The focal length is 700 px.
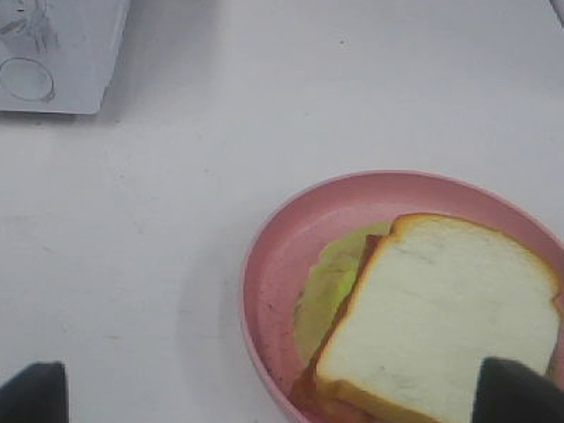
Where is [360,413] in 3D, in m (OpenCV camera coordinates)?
(0.040, 0.103, 0.356)

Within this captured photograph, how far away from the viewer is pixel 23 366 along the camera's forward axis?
1.275 feet

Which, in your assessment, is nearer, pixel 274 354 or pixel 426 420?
pixel 426 420

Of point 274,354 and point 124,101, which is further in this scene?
point 124,101

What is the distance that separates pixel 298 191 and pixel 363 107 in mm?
110

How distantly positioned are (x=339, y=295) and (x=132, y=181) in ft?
0.59

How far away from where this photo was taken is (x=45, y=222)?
1.509 feet

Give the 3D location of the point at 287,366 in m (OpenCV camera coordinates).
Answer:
(0.003, 0.086, 0.387)

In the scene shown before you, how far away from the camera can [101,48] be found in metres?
0.50

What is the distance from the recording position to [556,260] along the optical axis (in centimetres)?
43.1

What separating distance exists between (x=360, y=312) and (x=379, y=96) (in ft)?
0.83

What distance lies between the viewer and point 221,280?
1.434ft

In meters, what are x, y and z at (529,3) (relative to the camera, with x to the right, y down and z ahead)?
(0.235, -0.197, 0.681)

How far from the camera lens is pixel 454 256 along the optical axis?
1.297ft

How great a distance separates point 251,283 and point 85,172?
0.534 ft

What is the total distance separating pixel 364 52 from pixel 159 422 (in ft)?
1.22

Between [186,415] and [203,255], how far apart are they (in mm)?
111

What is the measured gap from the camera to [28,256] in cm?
44.1

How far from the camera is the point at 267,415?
37.8cm

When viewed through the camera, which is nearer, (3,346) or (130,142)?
(3,346)

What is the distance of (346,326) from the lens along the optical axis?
1.192ft

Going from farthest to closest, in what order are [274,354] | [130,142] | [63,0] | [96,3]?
[130,142] → [96,3] → [63,0] → [274,354]

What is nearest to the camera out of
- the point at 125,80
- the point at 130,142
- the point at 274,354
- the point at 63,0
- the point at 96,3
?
the point at 274,354
